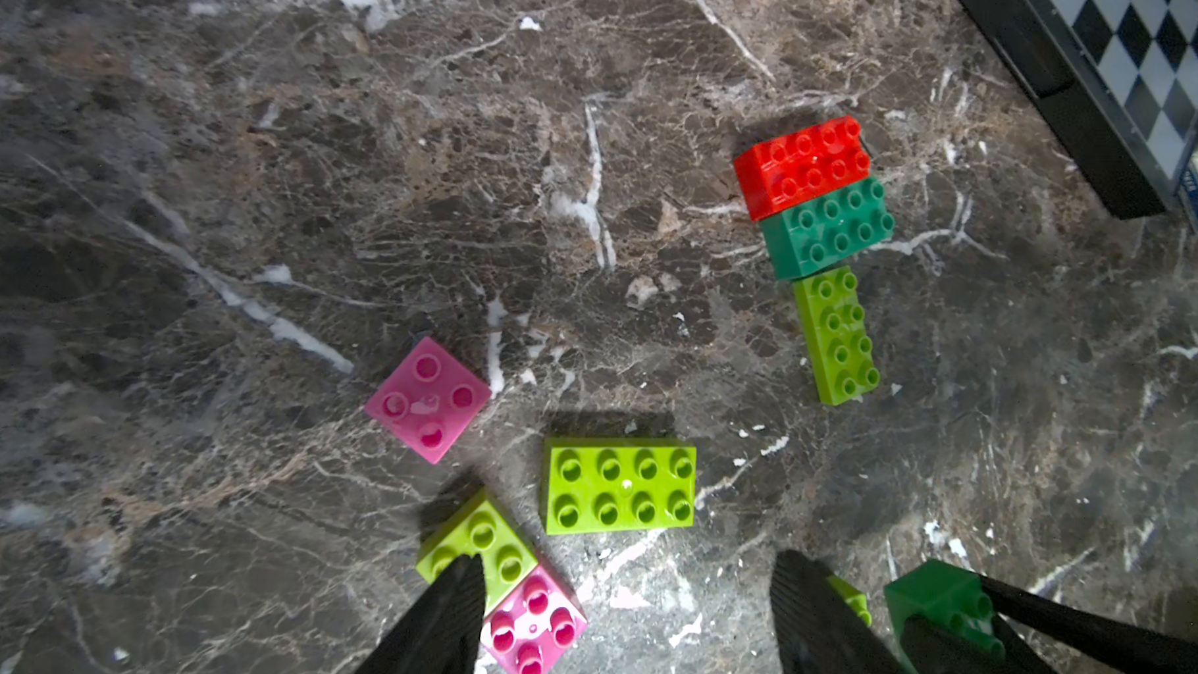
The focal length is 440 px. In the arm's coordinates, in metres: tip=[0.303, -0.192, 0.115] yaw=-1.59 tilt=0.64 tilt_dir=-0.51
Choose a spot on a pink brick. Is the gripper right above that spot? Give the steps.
Pink brick: pixel (432, 395)
Where the gripper would land: (552, 477)
Error right in the picture ≈ -0.044 m
Error up in the picture ≈ 0.030 m
Picture right, in the arm's axes = (cos(yaw), sin(yaw)) = (cos(-1.59), sin(-1.59)) = (-0.019, -1.000)
Picture up, in the arm's axes = (-sin(yaw), cos(yaw)) = (1.000, -0.019)
Move = error right · picture right + error up · picture up = -0.044 · (-0.019, -1.000) + 0.030 · (1.000, -0.019) = (0.031, 0.043) m
New position = tip + move = (0.303, -0.192) + (0.031, 0.043) = (0.334, -0.149) m
Length of the move = √(0.031² + 0.043²) = 0.053 m
Lined up (within 0.02 m)? 0.053 ≥ 0.02, so no
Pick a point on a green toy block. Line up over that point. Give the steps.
Green toy block: pixel (616, 484)
Where the gripper would land: (552, 477)
Error right in the picture ≈ 0.026 m
Error up in the picture ≈ -0.005 m
Picture right, in the arm's axes = (cos(yaw), sin(yaw)) = (cos(-1.59), sin(-1.59)) = (-0.019, -1.000)
Picture up, in the arm's axes = (-sin(yaw), cos(yaw)) = (1.000, -0.019)
Move = error right · picture right + error up · picture up = 0.026 · (-0.019, -1.000) + (-0.005) · (1.000, -0.019) = (-0.005, -0.026) m
New position = tip + move = (0.303, -0.192) + (-0.005, -0.026) = (0.298, -0.218) m
Length of the move = √((-0.005)² + (-0.026)²) = 0.026 m
Already lined up (within 0.02 m)? 0.026 ≥ 0.02, so no
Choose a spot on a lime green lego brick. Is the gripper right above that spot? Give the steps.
Lime green lego brick: pixel (476, 530)
Where the gripper would land: (552, 477)
Error right in the picture ≈ -0.028 m
Error up in the picture ≈ -0.016 m
Picture right, in the arm's axes = (cos(yaw), sin(yaw)) = (cos(-1.59), sin(-1.59)) = (-0.019, -1.000)
Picture up, in the arm's axes = (-sin(yaw), cos(yaw)) = (1.000, -0.019)
Move = error right · picture right + error up · picture up = -0.028 · (-0.019, -1.000) + (-0.016) · (1.000, -0.019) = (-0.015, 0.028) m
New position = tip + move = (0.303, -0.192) + (-0.015, 0.028) = (0.288, -0.164) m
Length of the move = √((-0.015)² + 0.028²) = 0.032 m
Lined up (within 0.02 m)? 0.032 ≥ 0.02, so no
